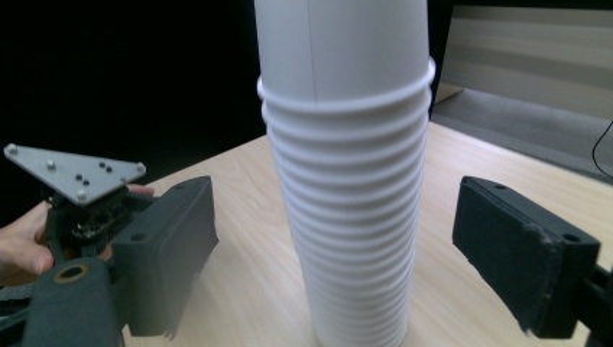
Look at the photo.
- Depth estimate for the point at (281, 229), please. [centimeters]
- 40.8cm
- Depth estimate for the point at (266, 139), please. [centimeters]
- 61.5cm
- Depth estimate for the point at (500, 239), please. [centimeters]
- 8.0cm
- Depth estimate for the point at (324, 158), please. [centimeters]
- 14.7cm
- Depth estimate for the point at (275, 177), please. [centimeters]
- 50.5cm
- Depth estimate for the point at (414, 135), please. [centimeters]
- 15.1cm
